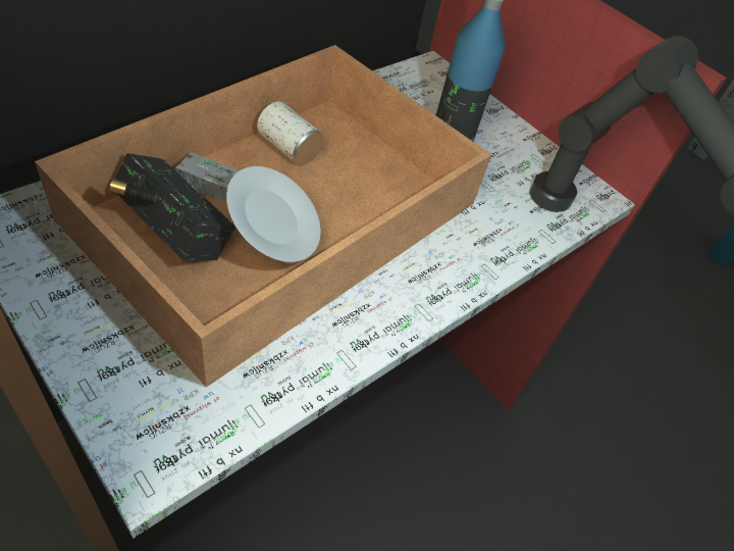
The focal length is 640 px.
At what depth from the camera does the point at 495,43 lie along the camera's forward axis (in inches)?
43.53

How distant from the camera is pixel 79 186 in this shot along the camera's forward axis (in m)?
1.012

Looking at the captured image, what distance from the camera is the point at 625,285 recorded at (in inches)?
91.28

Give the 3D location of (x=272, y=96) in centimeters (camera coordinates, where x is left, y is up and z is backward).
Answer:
(17.6, 33.5, -120.4)

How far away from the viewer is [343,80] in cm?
127.4

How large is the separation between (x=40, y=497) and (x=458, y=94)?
4.458 ft

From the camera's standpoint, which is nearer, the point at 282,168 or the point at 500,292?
the point at 500,292

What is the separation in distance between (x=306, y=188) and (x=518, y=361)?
907 millimetres

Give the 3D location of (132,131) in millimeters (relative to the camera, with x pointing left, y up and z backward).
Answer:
(370, 227, -1018)

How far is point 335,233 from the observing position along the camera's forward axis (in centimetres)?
110.0

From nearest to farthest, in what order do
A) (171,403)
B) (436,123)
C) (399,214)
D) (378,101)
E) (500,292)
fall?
(171,403) < (399,214) < (500,292) < (436,123) < (378,101)

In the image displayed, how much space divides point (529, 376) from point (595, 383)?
0.385m

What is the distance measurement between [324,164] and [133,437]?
60.4cm

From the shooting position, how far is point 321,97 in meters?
1.313

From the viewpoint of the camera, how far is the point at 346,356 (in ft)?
3.110

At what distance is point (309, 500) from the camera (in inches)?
65.44

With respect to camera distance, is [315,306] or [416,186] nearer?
[315,306]
